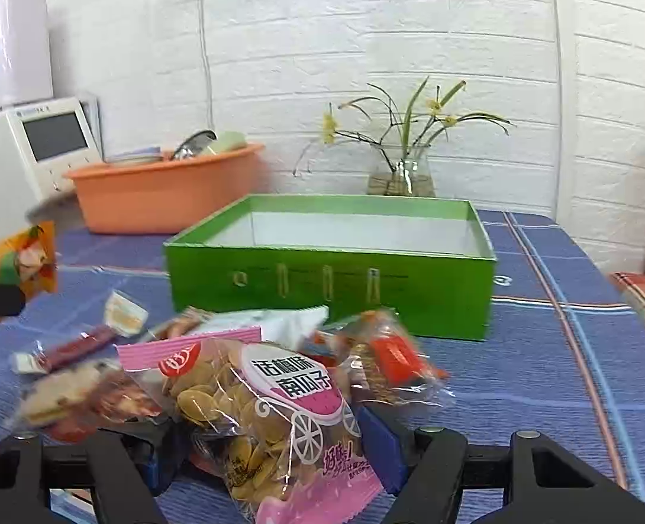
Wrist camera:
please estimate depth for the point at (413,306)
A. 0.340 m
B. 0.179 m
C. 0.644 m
A.
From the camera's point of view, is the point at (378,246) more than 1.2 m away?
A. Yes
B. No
B.
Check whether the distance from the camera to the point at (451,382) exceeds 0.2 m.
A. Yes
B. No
A.
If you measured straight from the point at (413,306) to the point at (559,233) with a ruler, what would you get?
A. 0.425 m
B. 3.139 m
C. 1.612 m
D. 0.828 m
A.
